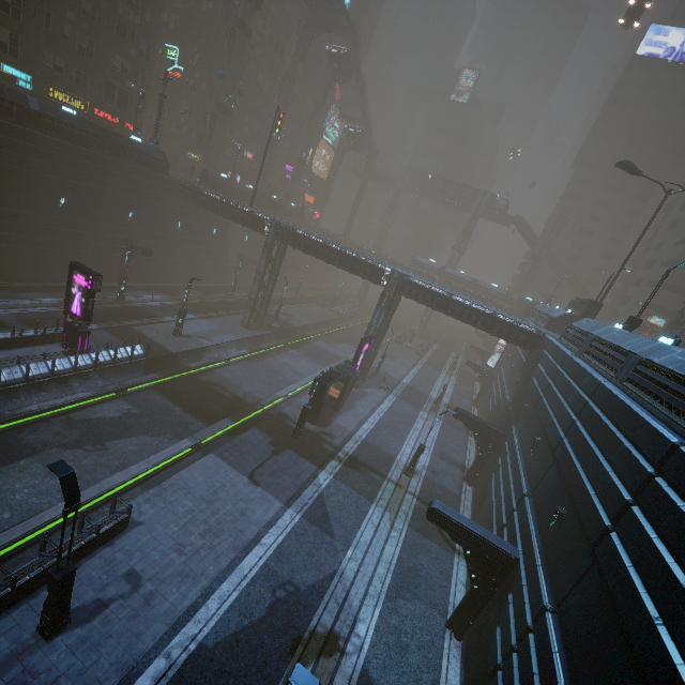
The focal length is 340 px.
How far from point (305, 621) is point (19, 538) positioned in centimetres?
1080

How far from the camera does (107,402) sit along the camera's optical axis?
69.5 ft

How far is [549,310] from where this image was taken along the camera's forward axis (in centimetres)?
3288

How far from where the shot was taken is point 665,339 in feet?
48.7

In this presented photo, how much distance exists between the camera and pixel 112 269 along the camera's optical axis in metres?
35.5

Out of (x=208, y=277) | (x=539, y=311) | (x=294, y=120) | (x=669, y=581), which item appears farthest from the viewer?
(x=294, y=120)

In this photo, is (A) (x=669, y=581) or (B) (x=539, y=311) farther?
(B) (x=539, y=311)

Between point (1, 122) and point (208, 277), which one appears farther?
point (208, 277)

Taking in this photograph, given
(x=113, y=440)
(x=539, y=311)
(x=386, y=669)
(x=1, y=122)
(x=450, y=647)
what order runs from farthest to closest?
1. (x=539, y=311)
2. (x=1, y=122)
3. (x=113, y=440)
4. (x=450, y=647)
5. (x=386, y=669)

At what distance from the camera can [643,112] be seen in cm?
6725

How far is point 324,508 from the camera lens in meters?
18.3

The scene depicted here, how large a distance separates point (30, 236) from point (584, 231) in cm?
9146

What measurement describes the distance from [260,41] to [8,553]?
6560cm

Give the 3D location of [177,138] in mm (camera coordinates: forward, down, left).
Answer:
(48906, -29115, 23613)

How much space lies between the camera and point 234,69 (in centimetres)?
4212

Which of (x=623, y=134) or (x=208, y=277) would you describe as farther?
(x=623, y=134)

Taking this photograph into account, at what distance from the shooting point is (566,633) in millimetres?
9039

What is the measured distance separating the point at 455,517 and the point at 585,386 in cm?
796

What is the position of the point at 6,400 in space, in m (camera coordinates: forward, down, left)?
(17.84, 3.04, 17.48)

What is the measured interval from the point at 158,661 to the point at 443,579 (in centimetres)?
1260

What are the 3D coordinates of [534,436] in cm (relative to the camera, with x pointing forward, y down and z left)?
(1864, 510, -1046)

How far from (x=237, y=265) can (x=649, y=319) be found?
5532 centimetres

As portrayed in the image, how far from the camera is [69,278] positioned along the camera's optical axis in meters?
20.9
